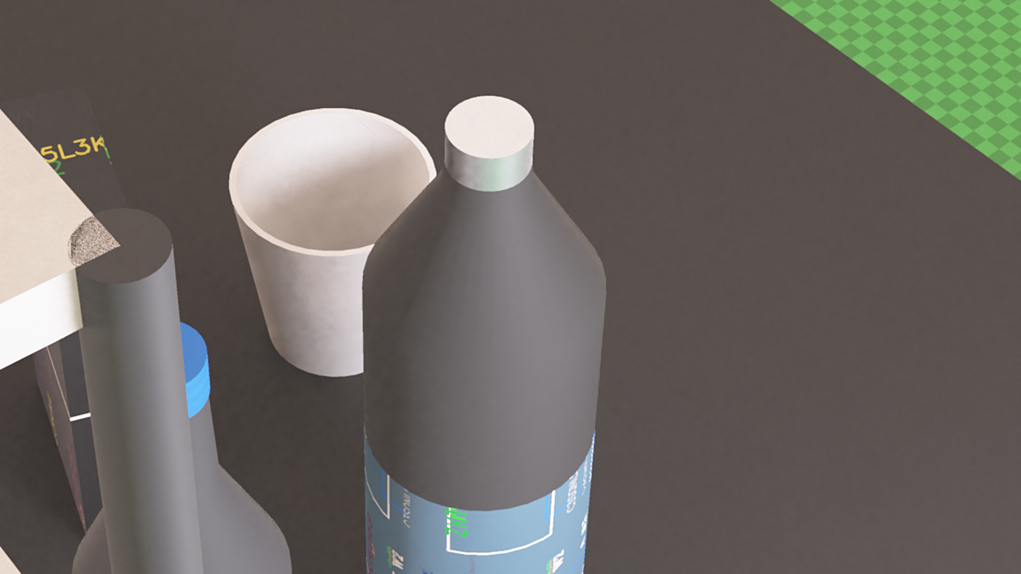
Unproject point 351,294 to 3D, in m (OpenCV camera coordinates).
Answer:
(-0.070, 0.003, 1.181)

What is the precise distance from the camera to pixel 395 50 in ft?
4.541

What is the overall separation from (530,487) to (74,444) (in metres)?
0.228

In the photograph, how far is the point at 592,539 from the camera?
1.177 m

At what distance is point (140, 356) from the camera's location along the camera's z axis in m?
0.507

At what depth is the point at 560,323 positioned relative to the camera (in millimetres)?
938

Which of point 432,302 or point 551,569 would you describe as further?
point 551,569

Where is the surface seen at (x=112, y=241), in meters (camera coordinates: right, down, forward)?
(-0.074, -0.008, 0.498)

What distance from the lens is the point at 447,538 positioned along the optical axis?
1006mm

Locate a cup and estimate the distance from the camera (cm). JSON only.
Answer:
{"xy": [324, 207], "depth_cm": 124.8}

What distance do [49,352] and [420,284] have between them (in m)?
0.251

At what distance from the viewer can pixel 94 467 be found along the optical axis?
1.130 m

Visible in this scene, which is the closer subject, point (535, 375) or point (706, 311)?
point (535, 375)

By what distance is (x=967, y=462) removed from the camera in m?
1.212

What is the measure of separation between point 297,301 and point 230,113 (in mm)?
192

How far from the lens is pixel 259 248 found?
117.2 cm

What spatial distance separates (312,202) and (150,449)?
720 millimetres

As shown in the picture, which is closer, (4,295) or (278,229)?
(4,295)
